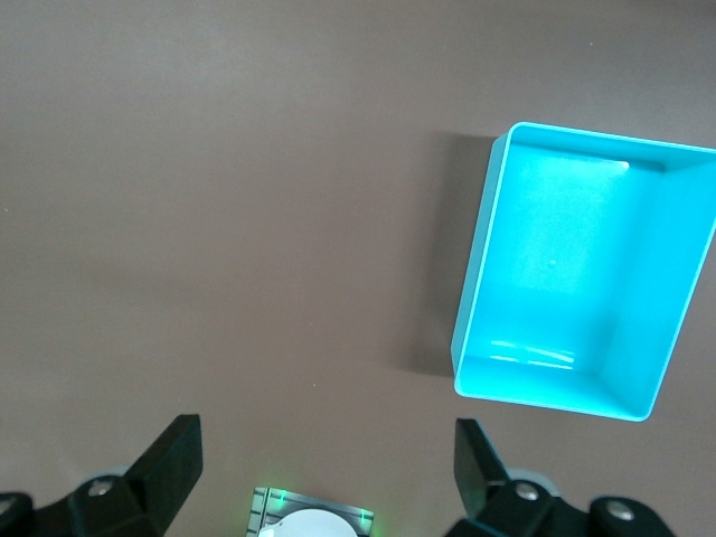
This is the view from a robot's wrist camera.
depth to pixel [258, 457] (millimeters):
674
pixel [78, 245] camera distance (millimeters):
605
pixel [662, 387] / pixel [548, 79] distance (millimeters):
454
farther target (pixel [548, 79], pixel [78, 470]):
pixel [78, 470]
